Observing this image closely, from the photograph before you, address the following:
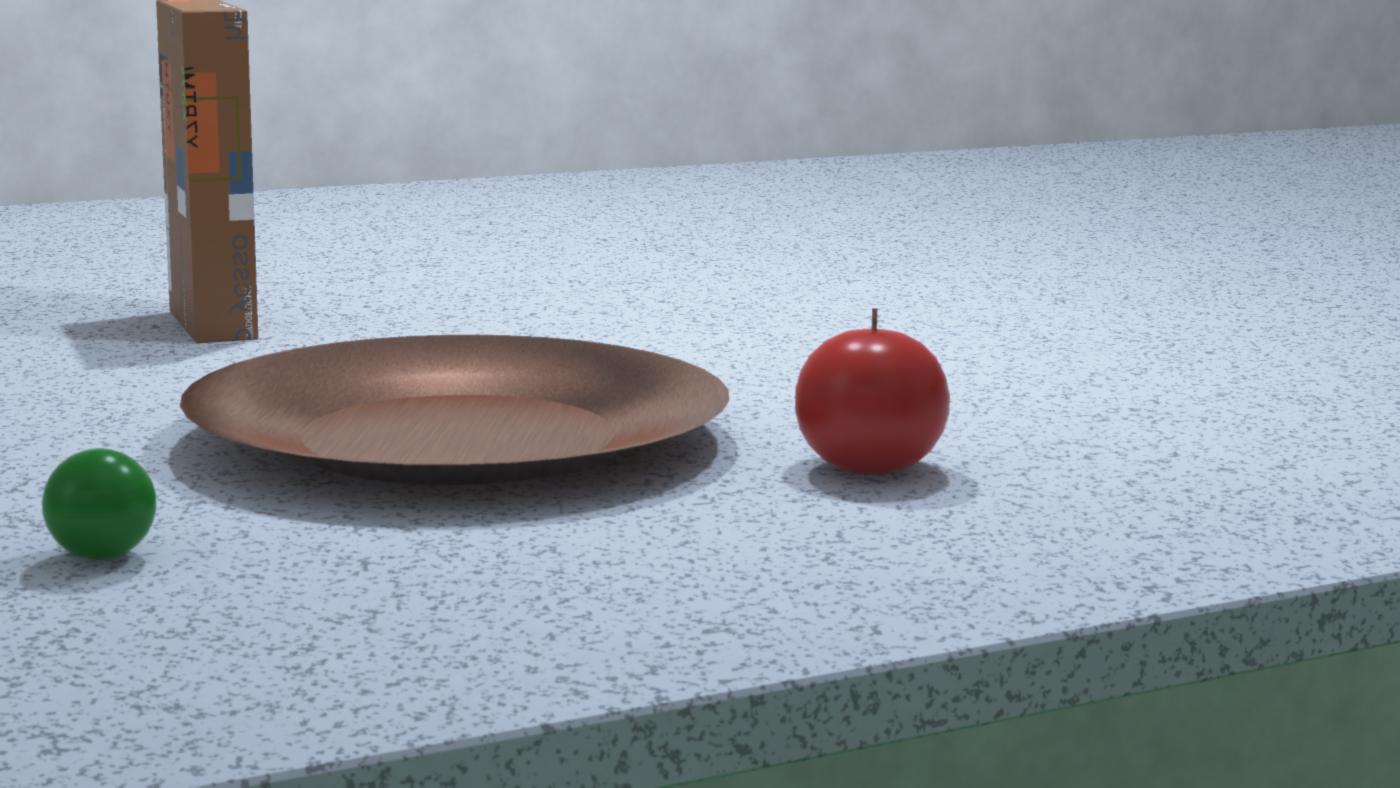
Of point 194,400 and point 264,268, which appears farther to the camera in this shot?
point 264,268

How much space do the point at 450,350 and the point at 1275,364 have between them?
44.8 centimetres

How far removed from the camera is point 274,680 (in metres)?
0.747

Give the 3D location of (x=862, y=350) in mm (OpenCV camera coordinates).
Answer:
(71, -19, 978)

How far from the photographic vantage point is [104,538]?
2.792 ft

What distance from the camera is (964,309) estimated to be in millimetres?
1363

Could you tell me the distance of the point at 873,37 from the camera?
2016mm

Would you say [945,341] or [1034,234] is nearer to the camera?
[945,341]

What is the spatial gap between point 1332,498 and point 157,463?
517mm

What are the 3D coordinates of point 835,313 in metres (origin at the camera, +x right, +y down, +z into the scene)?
(0.081, -0.048, 1.346)

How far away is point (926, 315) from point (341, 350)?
0.379 meters

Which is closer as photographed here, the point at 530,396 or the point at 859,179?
the point at 530,396

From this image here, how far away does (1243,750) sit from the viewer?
2.423 metres

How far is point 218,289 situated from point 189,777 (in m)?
0.607

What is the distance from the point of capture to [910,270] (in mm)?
1486

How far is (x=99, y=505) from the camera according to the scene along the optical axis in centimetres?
84.7

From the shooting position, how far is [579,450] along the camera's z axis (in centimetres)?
102.0
